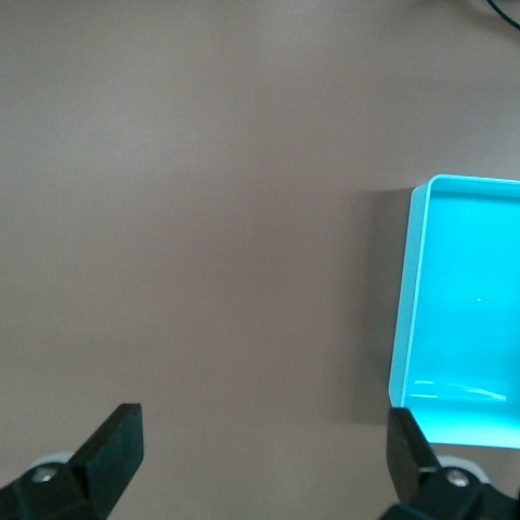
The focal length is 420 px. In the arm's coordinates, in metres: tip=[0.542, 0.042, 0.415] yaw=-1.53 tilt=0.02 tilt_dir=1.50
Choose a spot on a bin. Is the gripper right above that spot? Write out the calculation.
Bin: pixel (406, 314)
Spot straight below the gripper: (290, 270)
Offset right in the image ~ 0.148 m
Offset up in the image ~ -0.052 m
Image right, in the arm's axes = (cos(yaw), sin(yaw)) = (cos(-1.53), sin(-1.53)) = (0.041, -0.999)
Image up, in the arm's axes = (-sin(yaw), cos(yaw)) = (0.999, 0.041)
Move = offset right * image right + offset up * image up = 0.148 * (0.041, -0.999) + (-0.052) * (0.999, 0.041) = (-0.046, -0.150) m
New position = tip + move = (0.542, 0.042) + (-0.046, -0.150) = (0.496, -0.108) m
Length of the move = sqrt((-0.046)**2 + (-0.150)**2) = 0.157 m
Lined up (within 0.02 m)? 0.157 >= 0.02, so no
